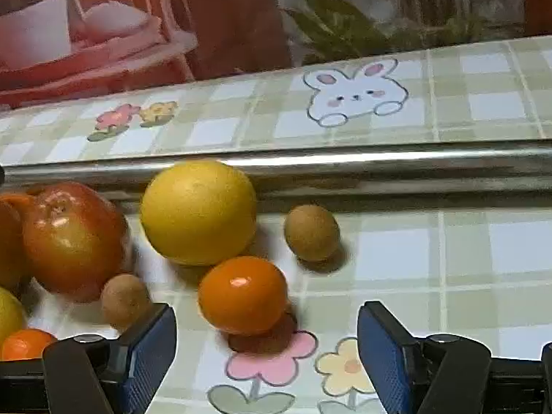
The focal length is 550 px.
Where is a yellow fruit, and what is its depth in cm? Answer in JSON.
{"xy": [200, 206], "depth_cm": 25.8}
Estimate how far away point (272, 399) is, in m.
0.216
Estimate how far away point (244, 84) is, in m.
0.436
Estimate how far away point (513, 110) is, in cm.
31.9
